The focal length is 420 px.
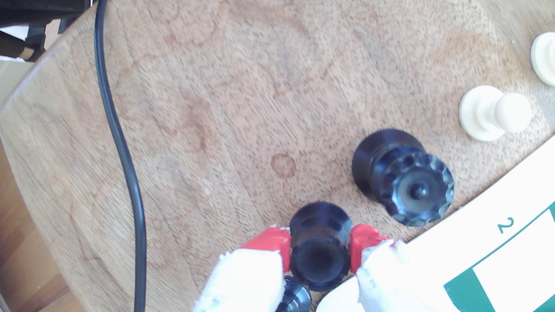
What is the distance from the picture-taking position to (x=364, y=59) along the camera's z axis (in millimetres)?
130

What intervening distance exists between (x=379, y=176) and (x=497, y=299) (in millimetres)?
85

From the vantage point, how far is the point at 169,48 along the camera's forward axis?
140mm

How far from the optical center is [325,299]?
13.6cm

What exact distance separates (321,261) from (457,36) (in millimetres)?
86

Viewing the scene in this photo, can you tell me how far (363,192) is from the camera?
12.9 cm

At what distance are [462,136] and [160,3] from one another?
117 mm

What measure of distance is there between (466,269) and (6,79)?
1073mm

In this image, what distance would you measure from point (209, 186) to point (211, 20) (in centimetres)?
5.8

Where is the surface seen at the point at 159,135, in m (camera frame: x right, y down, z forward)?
(-0.042, -0.007, 0.142)

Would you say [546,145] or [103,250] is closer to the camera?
[546,145]

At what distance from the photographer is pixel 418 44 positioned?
0.416 ft

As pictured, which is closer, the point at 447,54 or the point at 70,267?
the point at 447,54

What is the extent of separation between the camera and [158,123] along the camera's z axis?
14.2 cm

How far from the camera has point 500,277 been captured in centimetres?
12.7

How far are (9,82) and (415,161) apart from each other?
42.58 inches

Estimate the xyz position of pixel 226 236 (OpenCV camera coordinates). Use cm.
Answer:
(-1.8, 2.8, 14.1)

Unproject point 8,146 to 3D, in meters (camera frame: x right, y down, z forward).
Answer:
(-0.131, -0.005, 0.155)

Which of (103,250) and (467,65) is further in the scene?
(103,250)

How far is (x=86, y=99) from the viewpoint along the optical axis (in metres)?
0.146

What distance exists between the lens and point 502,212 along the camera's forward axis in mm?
125
